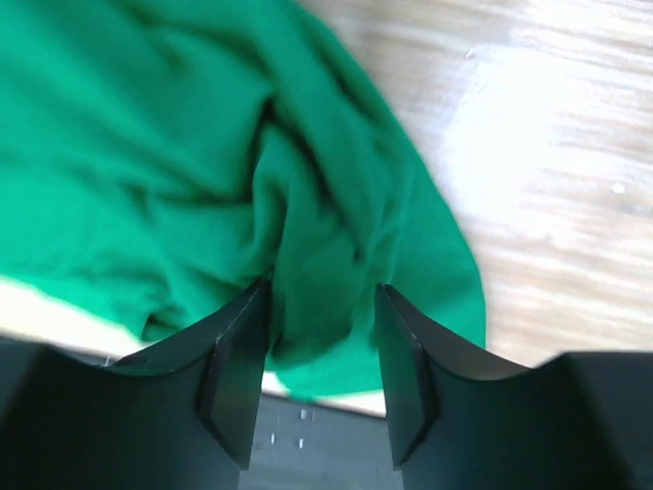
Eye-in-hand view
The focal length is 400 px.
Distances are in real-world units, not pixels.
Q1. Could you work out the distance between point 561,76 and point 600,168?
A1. ~4.2 centimeters

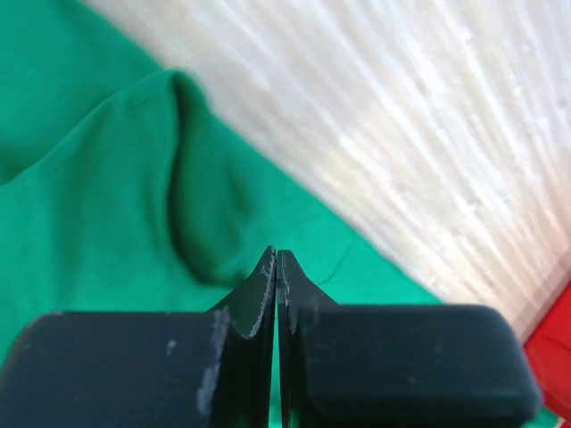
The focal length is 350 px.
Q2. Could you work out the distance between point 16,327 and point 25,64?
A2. ~9.9 centimeters

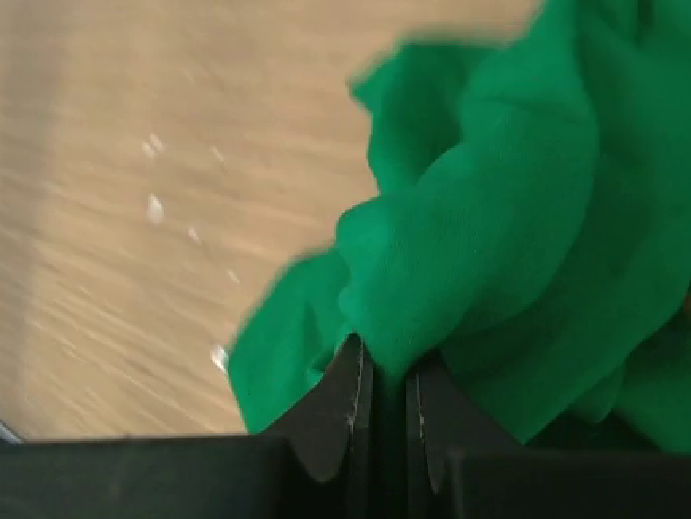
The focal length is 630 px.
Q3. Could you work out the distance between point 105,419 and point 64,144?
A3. ~21.8 centimeters

